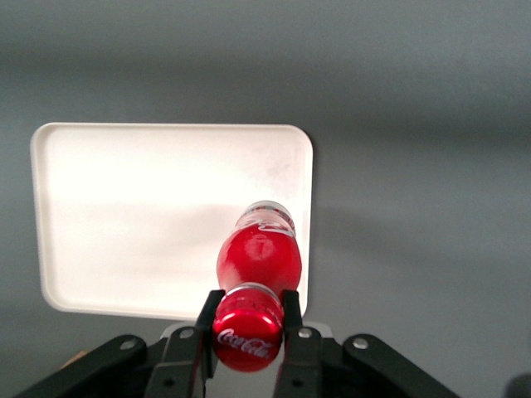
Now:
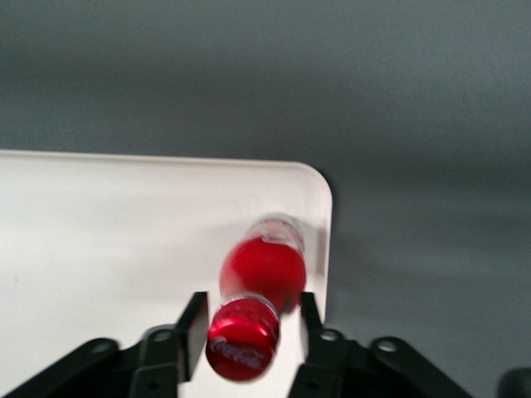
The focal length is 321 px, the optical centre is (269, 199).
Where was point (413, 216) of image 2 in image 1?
[371, 166]
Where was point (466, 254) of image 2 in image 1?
[410, 193]
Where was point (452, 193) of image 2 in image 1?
[399, 149]
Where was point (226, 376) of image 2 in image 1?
moved
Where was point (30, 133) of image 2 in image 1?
[93, 111]
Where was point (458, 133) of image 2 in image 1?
[402, 105]
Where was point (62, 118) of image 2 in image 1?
[116, 100]
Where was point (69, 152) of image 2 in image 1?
[121, 124]
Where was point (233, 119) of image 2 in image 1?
[239, 98]
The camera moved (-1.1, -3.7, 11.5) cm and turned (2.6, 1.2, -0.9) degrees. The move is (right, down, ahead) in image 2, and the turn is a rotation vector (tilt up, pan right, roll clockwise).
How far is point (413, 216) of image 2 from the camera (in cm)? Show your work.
Match in image 1: (371, 166)
Lens distortion: small
With the camera's turn undone = (371, 166) rotated by (-2.6, -1.2, 0.9) degrees = (364, 182)
Disparity in x = 364 − 413 = -49 px
Pixels from centre = 364 − 269 = 95 px
Depth = (focal length × move right − pixels from centre × move ahead) ÷ disparity = (321 × (-1.1) − 95 × 11.5) ÷ (-49) = (-353.1 − 1092.5) ÷ (-49) = -1445.6 ÷ (-49) = 29.5 cm
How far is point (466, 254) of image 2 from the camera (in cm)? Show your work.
Match in image 1: (410, 193)
Lens distortion: small
With the camera's turn undone = (410, 193) rotated by (-2.6, -1.2, 0.9) degrees = (402, 210)
Disparity in x = 402 − 466 = -64 px
Pixels from centre = 402 − 269 = 133 px
Depth = (focal length × move right − pixels from centre × move ahead) ÷ disparity = (321 × (-1.1) − 133 × 11.5) ÷ (-64) = (-353.1 − 1529.5) ÷ (-64) = -1882.6 ÷ (-64) = 29.4 cm
